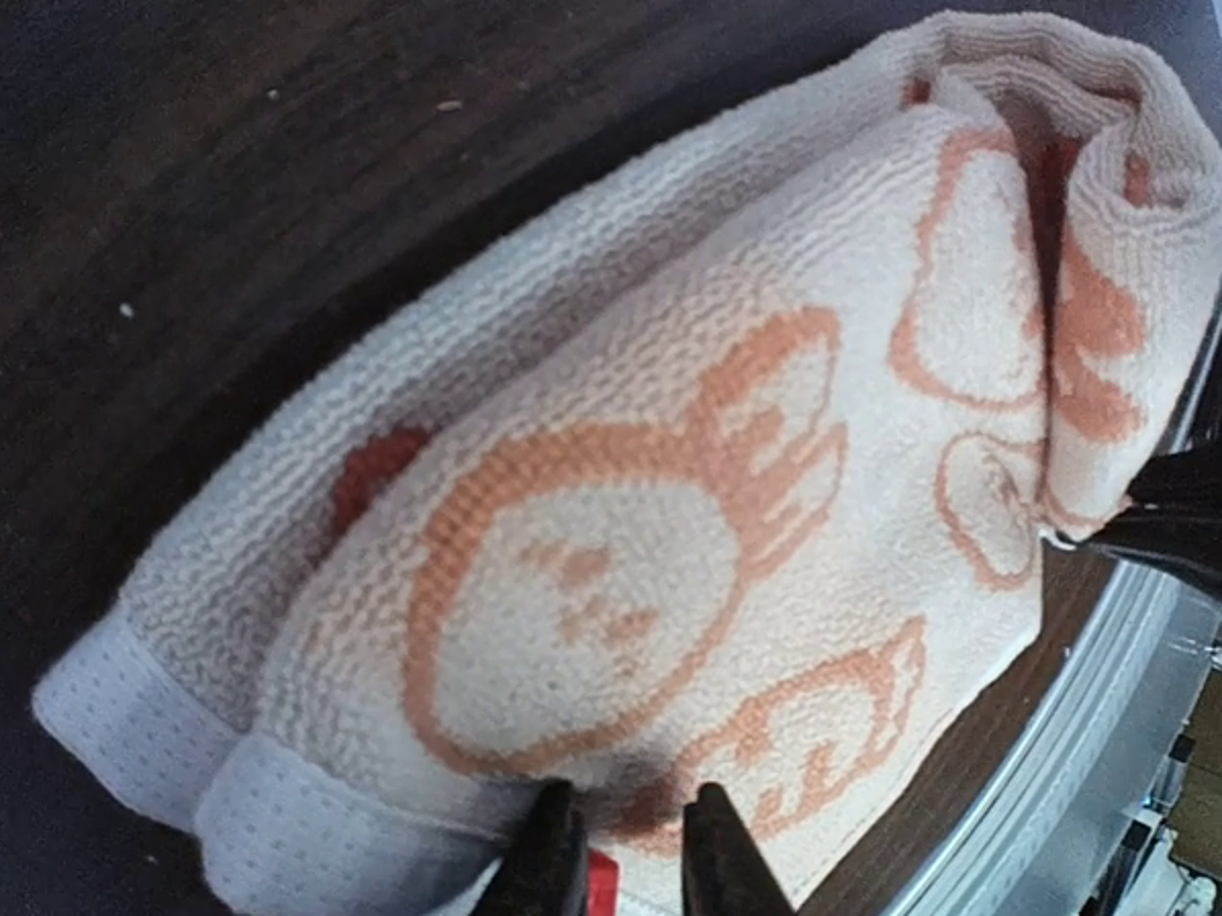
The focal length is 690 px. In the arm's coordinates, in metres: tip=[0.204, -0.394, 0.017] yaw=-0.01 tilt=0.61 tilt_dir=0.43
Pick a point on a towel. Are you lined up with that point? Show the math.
Towel: pixel (861, 342)
Where the gripper would land if it went straight down: (633, 812)
Offset right in the image ≈ 0.022 m
Offset up in the image ≈ 0.067 m
Image right, in the arm's axes = (cos(yaw), sin(yaw)) = (cos(-0.01), sin(-0.01)) = (1.000, -0.010)
Image up, in the arm's axes = (-sin(yaw), cos(yaw)) = (0.010, 1.000)
Move = offset right × image right + offset up × image up = 0.022 × (1.000, -0.010) + 0.067 × (0.010, 1.000) = (0.023, 0.067) m
Target = tip + move = (0.204, -0.394) + (0.023, 0.067) = (0.227, -0.327) m
Length of the move = √(0.023² + 0.067²) = 0.071 m
Lined up (within 0.02 m)? 0.071 ≥ 0.02, so no
